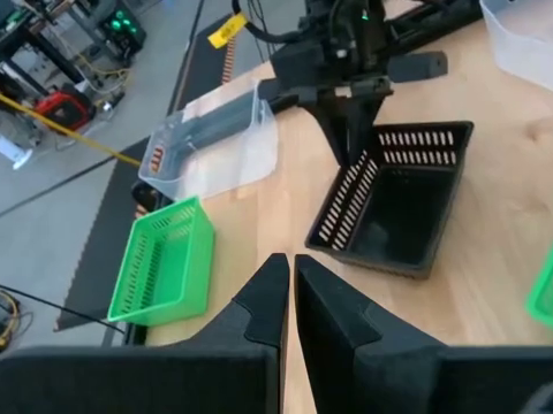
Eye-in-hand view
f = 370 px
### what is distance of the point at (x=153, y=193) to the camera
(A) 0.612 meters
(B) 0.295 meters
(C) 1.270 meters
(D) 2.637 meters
A

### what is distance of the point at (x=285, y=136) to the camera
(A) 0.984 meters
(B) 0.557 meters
B

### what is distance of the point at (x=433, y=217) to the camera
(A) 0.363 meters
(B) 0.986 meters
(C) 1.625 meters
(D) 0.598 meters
A

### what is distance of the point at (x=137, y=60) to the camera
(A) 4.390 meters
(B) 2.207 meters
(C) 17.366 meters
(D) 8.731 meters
A

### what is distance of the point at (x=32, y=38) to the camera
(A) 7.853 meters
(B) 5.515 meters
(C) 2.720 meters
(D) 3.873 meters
D

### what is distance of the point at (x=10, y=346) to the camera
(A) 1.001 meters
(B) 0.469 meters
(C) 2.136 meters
C

